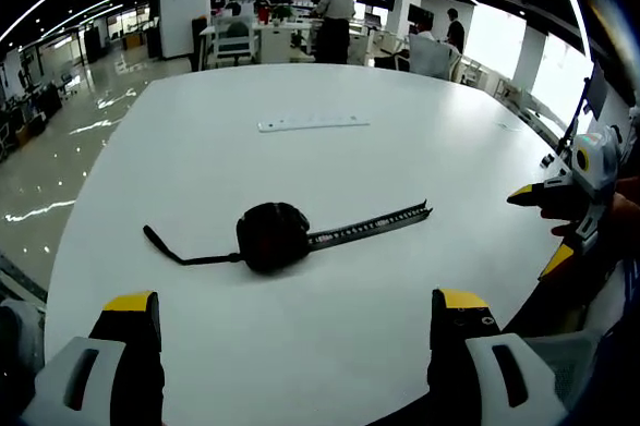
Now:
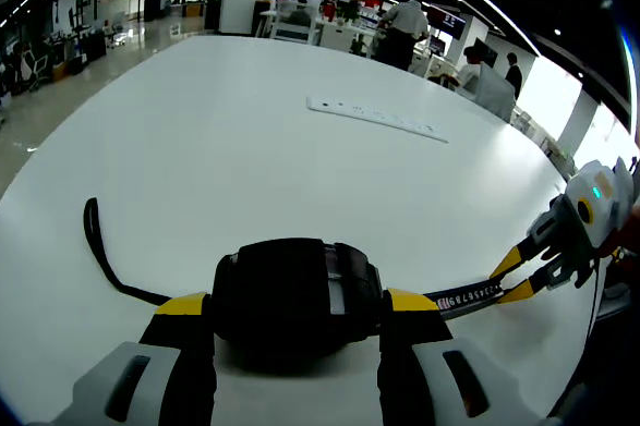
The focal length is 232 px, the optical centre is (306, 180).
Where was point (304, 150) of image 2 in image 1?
[265, 160]
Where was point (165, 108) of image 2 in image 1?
[164, 154]
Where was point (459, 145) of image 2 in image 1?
[382, 122]
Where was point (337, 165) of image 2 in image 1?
[287, 164]
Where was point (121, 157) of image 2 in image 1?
[151, 194]
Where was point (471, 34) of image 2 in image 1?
[405, 0]
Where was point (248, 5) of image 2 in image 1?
[186, 26]
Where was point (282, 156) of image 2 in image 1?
[252, 167]
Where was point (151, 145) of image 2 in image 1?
[168, 182]
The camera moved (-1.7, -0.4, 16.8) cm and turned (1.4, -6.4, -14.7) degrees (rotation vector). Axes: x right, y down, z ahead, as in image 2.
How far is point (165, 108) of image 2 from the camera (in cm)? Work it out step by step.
Match in image 1: (164, 154)
Lens distortion: too large to triangulate
Depth by eye ≈ 29.2 cm
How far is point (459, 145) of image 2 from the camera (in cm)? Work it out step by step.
Match in image 1: (382, 122)
Lens distortion: too large to triangulate
Depth by eye ≈ 41.6 cm
